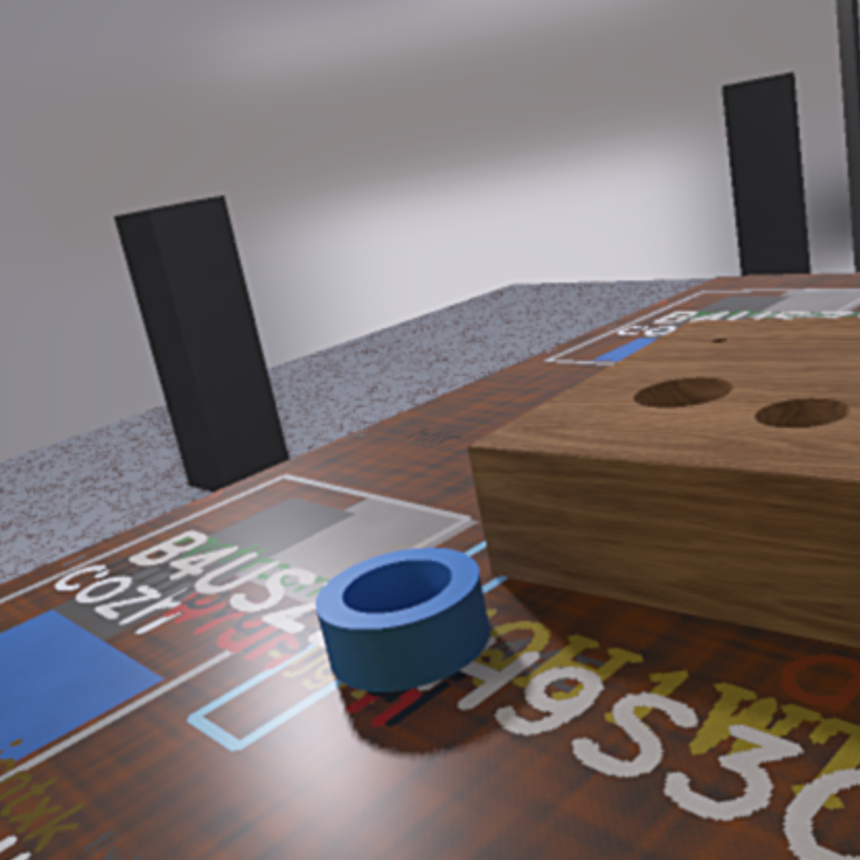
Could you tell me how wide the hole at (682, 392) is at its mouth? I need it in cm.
3.2 cm
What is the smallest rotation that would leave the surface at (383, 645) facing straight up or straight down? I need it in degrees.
90 degrees
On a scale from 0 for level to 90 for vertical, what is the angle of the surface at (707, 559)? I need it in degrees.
90 degrees
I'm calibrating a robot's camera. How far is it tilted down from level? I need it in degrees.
17 degrees
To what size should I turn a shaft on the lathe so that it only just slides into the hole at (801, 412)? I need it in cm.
2.6 cm
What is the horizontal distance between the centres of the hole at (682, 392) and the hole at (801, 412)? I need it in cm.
4.7 cm
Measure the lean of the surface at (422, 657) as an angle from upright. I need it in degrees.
0 degrees
